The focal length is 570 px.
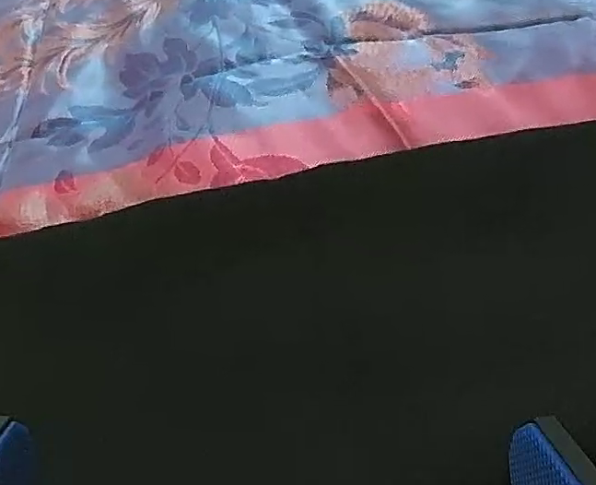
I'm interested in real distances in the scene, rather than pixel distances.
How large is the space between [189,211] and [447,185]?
101mm

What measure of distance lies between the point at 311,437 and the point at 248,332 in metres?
0.05

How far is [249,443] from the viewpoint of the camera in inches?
5.86

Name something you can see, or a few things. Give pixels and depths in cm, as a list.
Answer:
- glossy floral cover (222, 20): 36.2 cm

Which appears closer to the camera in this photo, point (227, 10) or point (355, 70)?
point (355, 70)

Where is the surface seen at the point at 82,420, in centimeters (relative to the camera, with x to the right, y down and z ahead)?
(-6.8, 5.6, 16.4)

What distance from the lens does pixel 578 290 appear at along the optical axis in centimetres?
16.4

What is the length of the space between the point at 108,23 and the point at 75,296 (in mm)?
282

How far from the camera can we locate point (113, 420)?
0.532ft

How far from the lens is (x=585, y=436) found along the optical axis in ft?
0.41

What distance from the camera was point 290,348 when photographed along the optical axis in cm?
17.3

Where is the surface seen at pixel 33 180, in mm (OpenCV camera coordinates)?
(-143, -35, 284)

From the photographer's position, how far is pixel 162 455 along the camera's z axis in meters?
0.15

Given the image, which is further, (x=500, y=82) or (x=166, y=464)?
(x=500, y=82)

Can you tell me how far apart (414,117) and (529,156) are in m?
0.07

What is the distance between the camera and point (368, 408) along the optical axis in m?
0.15

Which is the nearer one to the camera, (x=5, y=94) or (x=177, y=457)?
(x=177, y=457)

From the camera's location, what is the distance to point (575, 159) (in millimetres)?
203
